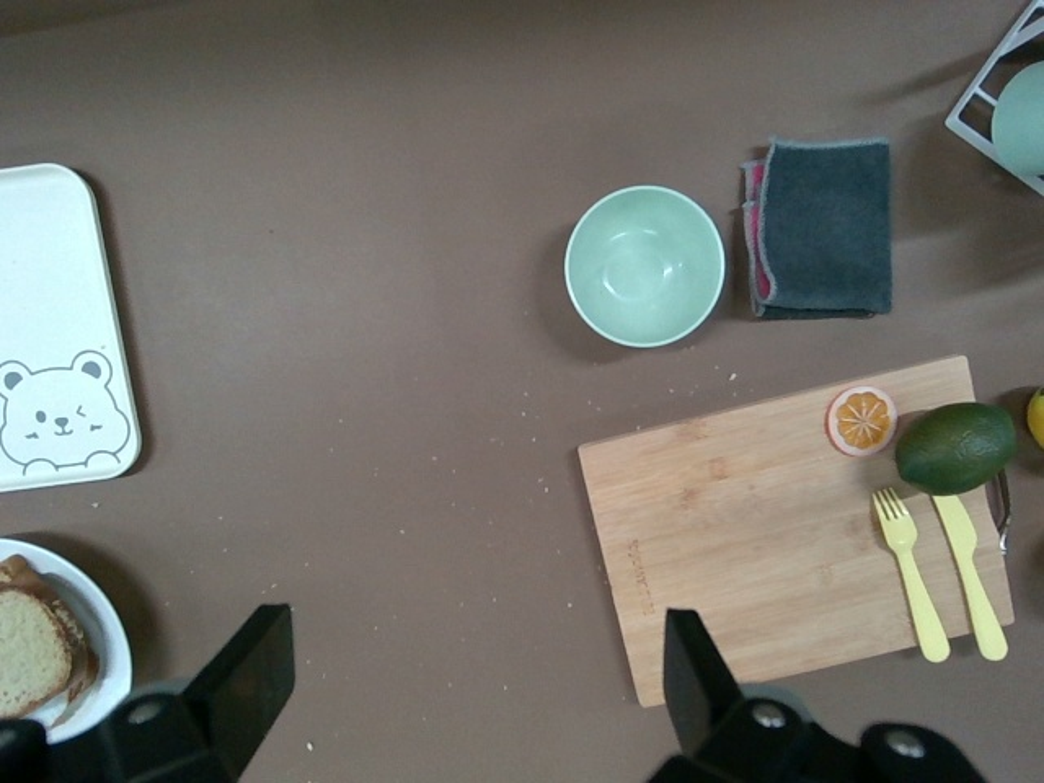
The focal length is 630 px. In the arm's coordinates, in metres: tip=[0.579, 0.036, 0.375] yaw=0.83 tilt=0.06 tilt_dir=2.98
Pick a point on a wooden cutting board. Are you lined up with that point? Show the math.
Wooden cutting board: at (734, 517)
Spot straight below the gripper: (524, 434)
Gap right in the picture: about 0.176 m
Gap up in the picture: about -0.071 m
Picture right, in the arm's axes = (cos(yaw), sin(yaw)) = (cos(0.83), sin(0.83)) = (0.675, 0.738)
Picture up, in the arm's axes = (-sin(yaw), cos(yaw)) = (-0.738, 0.675)
Move = gap right * picture right + gap up * picture up = 0.176 * (0.675, 0.738) + (-0.071) * (-0.738, 0.675) = (0.171, 0.082) m
Target = tip + move = (0.579, 0.036) + (0.171, 0.082) = (0.750, 0.118) m
Distance to move = sqrt(0.171^2 + 0.082^2) = 0.190 m
Lined up (within 0.02 m)? 0.190 >= 0.02, so no
